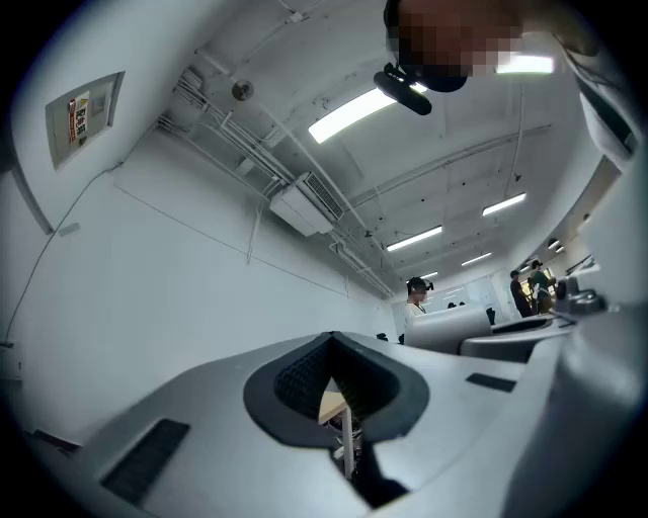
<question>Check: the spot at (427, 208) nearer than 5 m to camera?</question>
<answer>Yes.</answer>
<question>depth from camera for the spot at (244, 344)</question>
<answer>Approximately 1.339 m.</answer>
